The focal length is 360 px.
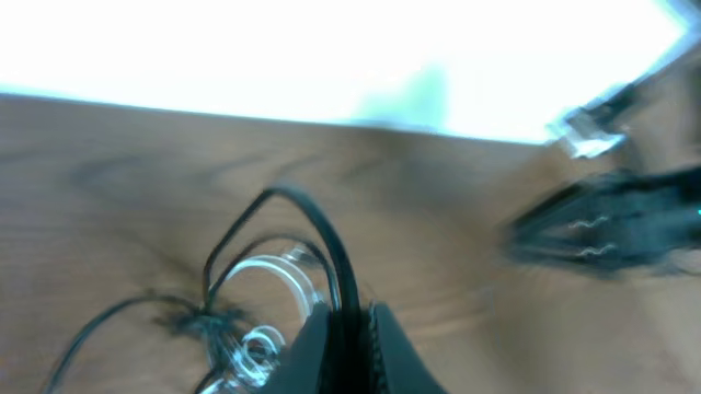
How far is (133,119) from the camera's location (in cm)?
40.0

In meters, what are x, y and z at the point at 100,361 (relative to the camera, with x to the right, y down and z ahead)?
(-0.204, 0.132, 0.283)

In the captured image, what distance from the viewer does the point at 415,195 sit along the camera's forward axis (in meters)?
0.588

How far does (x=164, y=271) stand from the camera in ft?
1.115

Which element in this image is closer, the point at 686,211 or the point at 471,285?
the point at 686,211

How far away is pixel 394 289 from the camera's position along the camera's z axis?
469mm

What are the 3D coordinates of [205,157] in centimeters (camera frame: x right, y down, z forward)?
(-17.7, -4.9, 42.5)

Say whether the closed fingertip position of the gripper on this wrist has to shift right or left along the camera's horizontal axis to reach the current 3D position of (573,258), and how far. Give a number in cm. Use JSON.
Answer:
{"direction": "right", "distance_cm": 16.3}

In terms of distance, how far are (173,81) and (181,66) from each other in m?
0.024

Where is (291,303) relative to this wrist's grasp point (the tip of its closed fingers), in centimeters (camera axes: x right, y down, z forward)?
(-6.6, 8.2, 29.3)

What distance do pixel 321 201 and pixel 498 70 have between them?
37.5 centimetres

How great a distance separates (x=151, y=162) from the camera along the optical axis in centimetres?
38.7

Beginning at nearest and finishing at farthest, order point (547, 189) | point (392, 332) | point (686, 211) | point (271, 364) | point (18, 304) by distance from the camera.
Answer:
point (392, 332), point (686, 211), point (18, 304), point (271, 364), point (547, 189)

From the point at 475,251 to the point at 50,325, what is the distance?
545mm

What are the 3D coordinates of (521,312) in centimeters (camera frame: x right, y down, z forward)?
(27.5, 18.7, 57.6)

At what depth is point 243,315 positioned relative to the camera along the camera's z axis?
357 millimetres

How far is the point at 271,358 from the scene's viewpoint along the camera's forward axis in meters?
0.350

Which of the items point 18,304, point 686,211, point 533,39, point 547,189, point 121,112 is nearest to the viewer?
point 686,211

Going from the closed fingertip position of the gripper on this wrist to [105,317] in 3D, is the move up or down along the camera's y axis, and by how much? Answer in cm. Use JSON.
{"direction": "down", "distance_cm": 6.8}

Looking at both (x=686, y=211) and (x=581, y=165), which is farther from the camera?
(x=581, y=165)

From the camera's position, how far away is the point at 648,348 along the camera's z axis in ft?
2.370

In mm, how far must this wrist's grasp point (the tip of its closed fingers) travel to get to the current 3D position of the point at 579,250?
234

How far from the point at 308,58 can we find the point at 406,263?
0.303 meters

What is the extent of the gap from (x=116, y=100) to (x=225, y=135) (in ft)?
0.399

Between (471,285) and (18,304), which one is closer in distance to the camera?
(18,304)

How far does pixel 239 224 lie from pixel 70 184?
0.162 meters

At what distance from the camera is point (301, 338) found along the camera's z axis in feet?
0.238
